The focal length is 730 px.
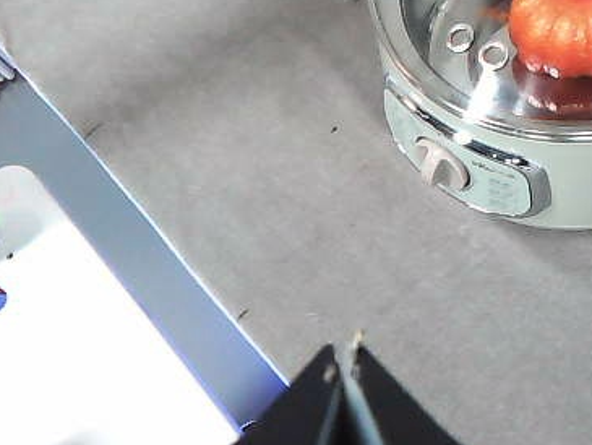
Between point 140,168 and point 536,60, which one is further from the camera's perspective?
point 140,168

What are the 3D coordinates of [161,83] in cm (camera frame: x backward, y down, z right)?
(-63.2, -11.8, -11.4)

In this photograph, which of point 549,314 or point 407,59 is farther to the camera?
point 549,314

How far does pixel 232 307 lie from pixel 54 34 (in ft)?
1.096

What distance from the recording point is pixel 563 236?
48.1 cm

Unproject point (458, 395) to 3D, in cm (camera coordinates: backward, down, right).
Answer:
(-46.1, 11.0, 10.3)

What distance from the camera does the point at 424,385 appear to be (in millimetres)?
469

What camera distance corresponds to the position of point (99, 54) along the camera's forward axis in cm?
66.5

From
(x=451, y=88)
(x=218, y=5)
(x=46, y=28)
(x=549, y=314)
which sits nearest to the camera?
(x=451, y=88)

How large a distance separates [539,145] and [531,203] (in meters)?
0.054

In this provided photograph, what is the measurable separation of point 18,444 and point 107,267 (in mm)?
139

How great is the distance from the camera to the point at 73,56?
0.673m

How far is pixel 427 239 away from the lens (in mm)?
509

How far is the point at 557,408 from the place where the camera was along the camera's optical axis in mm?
440

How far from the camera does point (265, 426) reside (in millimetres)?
97

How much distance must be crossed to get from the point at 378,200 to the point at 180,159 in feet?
0.553

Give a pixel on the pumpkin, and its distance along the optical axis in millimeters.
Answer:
(578, 17), 425 millimeters

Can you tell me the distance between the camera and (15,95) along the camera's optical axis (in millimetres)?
1733
